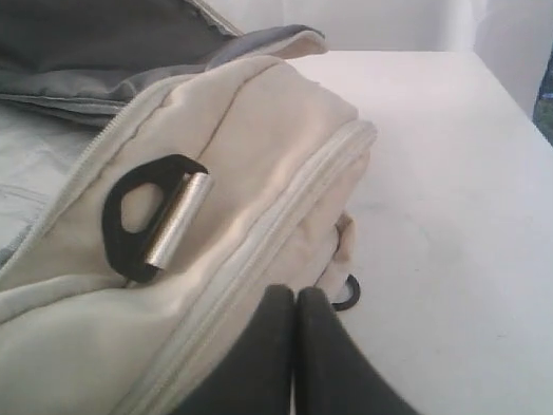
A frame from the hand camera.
point (12, 215) distance from viewpoint = 0.290 m
the metal bar at (179, 222) distance from viewpoint = 0.189 m
point (495, 380) distance from viewpoint = 0.291 m
point (422, 175) distance from viewpoint = 0.451 m
point (76, 243) distance from viewpoint = 0.185 m
point (167, 264) distance from viewpoint = 0.182 m
depth at point (44, 406) = 0.138 m
